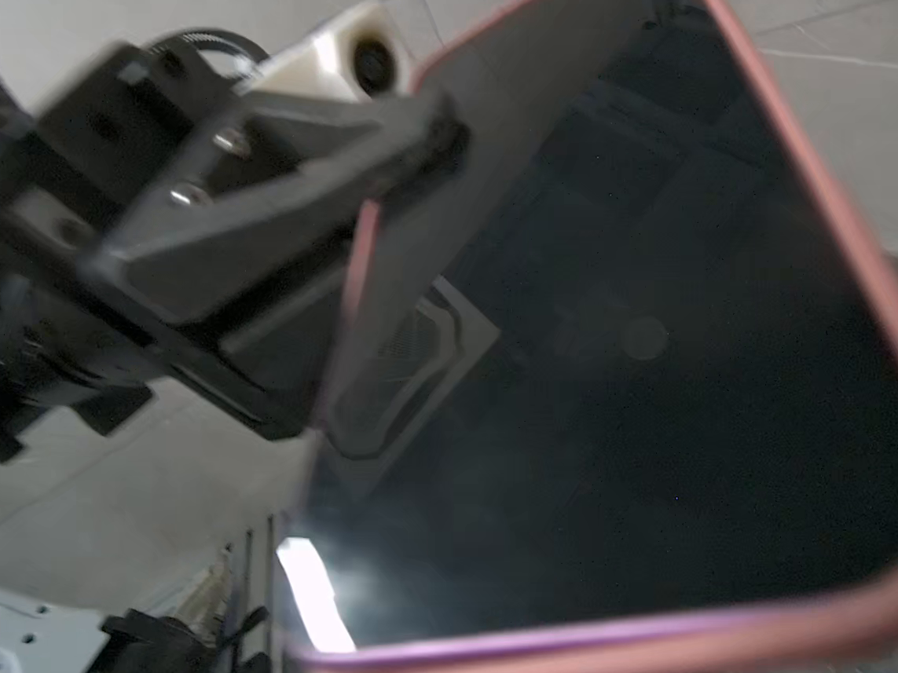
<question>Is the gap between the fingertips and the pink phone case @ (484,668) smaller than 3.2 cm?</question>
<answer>No</answer>
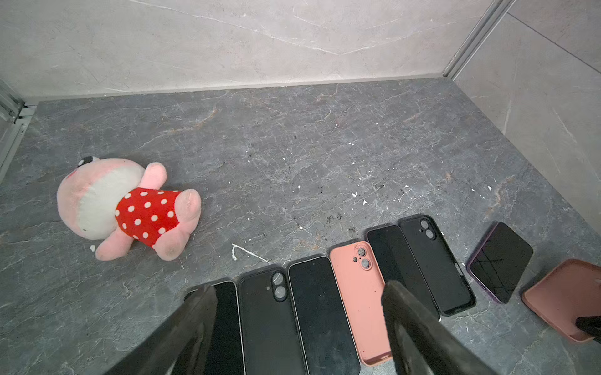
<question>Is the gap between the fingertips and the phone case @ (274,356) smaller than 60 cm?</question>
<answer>Yes</answer>
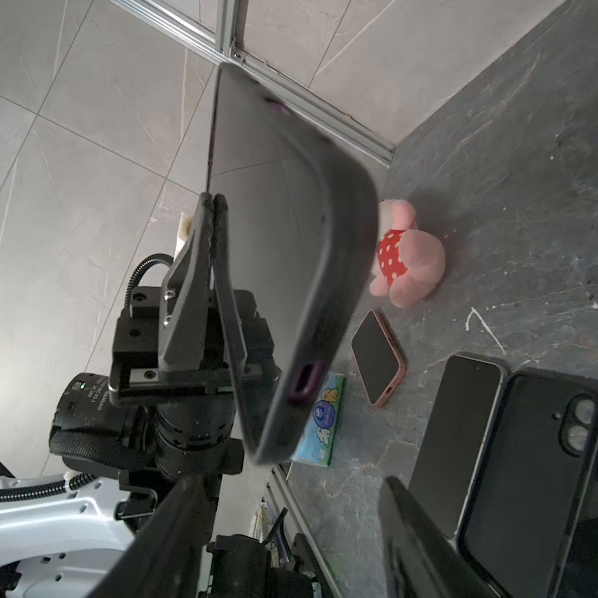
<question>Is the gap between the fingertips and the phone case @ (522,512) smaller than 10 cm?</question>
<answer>No</answer>
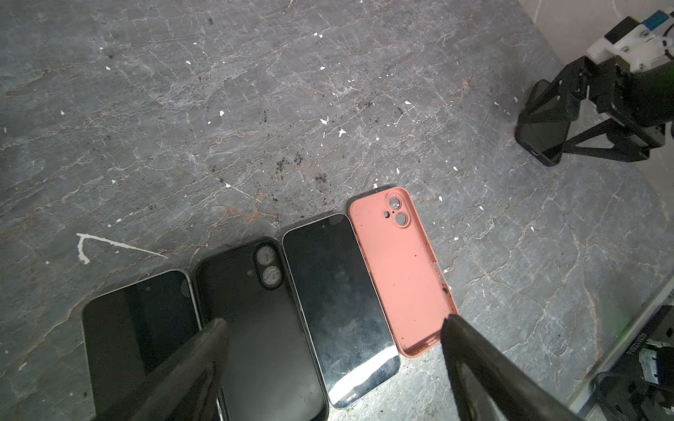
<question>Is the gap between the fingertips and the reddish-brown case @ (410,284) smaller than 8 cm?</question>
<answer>No</answer>
